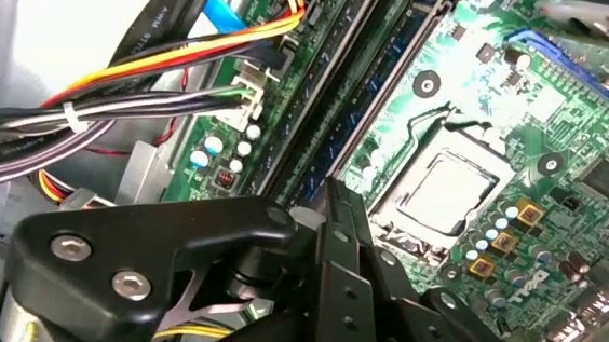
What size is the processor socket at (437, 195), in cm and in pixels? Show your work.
Real size ≈ 5.5 cm
Edge pixels: (406, 233), (483, 142)
Apparent size = √((483 - 406)² + (233 - 142)²) = 119 px
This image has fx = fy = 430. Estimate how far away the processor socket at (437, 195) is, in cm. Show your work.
Depth = focal length · real size / apparent size = 430 · 5.5 / 119 = 19.9 cm
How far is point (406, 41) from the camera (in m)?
0.155
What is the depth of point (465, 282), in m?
0.240
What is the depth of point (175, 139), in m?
0.201
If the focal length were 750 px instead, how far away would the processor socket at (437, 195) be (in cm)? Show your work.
Depth = focal length · real size / apparent size = 750 · 5.5 / 119 = 34.7 cm
